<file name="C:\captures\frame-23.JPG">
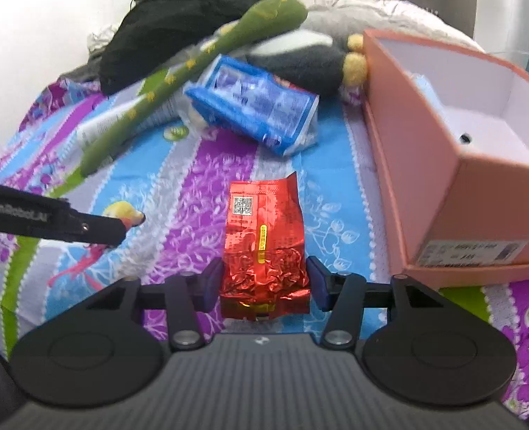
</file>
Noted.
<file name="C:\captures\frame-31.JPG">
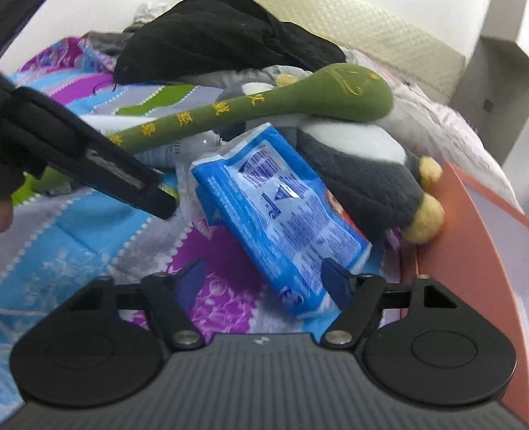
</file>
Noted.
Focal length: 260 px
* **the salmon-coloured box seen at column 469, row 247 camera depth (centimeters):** 15.6
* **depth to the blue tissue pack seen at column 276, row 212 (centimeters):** 20.3
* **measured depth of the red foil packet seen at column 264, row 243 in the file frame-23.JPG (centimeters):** 14.7
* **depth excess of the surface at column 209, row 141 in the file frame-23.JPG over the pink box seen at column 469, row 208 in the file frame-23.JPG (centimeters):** 22.1
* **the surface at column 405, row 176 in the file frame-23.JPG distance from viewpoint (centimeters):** 16.0
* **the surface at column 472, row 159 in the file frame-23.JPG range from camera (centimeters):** 8.3
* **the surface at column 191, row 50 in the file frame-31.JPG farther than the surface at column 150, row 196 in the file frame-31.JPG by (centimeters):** 29.1
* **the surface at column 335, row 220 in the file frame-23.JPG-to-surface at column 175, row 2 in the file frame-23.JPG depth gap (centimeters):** 26.5
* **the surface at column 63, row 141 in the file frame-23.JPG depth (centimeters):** 39.8
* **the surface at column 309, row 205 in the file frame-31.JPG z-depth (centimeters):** 20.4
